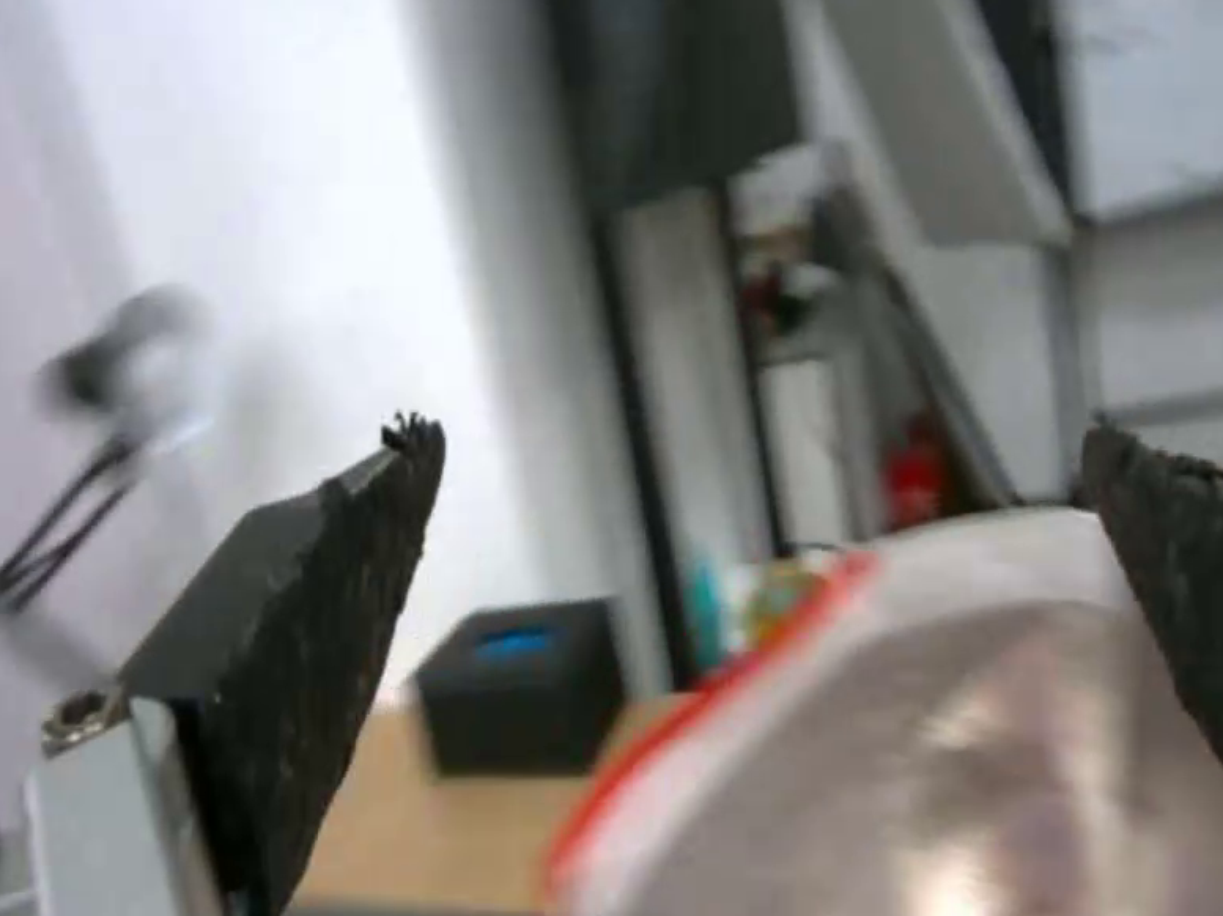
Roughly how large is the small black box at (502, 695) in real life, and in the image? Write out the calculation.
Physical size ≈ 20.9 cm
Opposite edges: (422, 706), (622, 681)
Size in the image = √((622 − 422)² + (706 − 681)²) = 202 px
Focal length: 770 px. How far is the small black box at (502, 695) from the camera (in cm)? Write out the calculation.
Distance from the camera = focal length × physical size / size in the image = 770 × 20.9 / 202 = 79.7 cm
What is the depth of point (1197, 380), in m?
2.621
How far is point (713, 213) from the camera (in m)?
1.362
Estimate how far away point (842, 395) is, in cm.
211.6
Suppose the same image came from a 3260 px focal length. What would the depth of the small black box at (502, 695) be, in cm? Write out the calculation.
Distance from the camera = focal length × physical size / size in the image = 3260 × 20.9 / 202 = 337.3 cm
